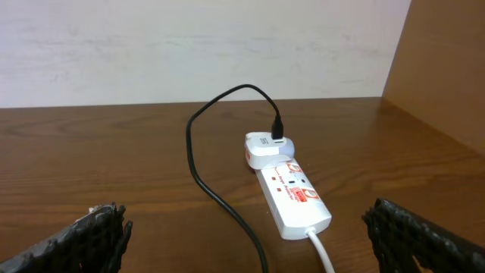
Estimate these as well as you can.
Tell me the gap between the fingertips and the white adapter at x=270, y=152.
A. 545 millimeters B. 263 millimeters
B
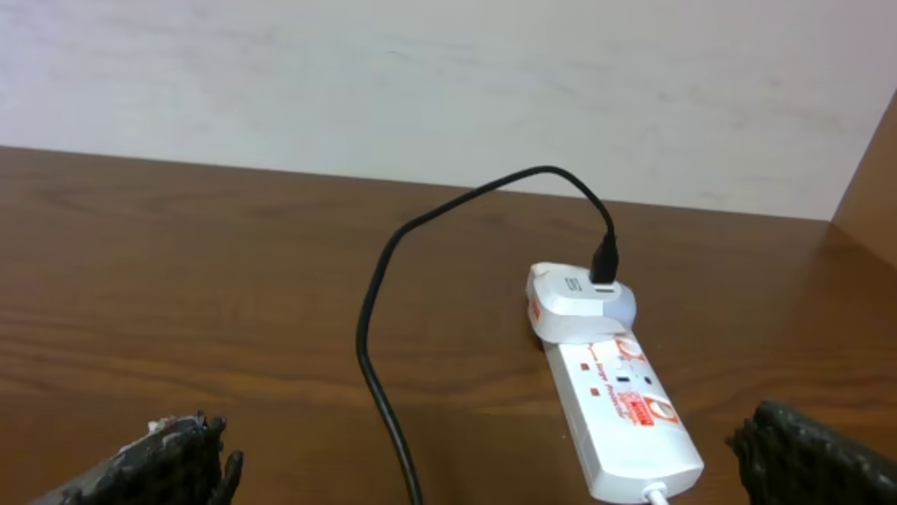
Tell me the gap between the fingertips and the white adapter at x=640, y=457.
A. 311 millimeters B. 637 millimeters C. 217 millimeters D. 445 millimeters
C
